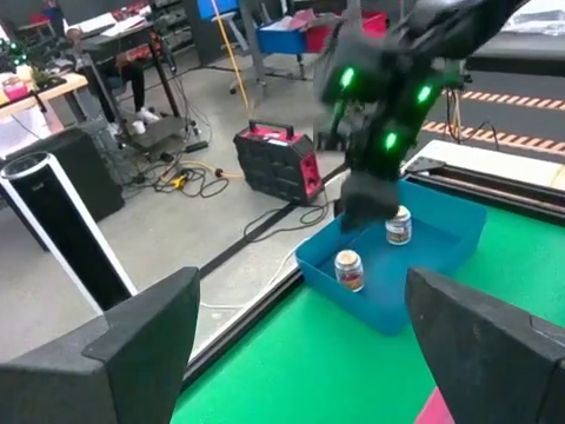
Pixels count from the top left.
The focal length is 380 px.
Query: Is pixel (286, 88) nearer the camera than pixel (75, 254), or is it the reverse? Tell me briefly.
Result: Between pixel (75, 254) and pixel (286, 88), the nearer to the camera turns out to be pixel (75, 254).
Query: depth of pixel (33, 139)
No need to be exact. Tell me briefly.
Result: The camera sees pixel (33, 139) at a depth of 11 ft.
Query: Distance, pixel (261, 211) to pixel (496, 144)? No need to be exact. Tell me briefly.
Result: The straight-line distance between pixel (261, 211) and pixel (496, 144) is 5 ft.
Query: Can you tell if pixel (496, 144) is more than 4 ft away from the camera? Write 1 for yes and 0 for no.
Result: 1
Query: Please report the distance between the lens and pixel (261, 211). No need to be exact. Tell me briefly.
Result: The estimated depth of pixel (261, 211) from the camera is 8 ft.
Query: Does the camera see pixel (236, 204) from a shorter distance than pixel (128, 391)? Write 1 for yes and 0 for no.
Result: 0
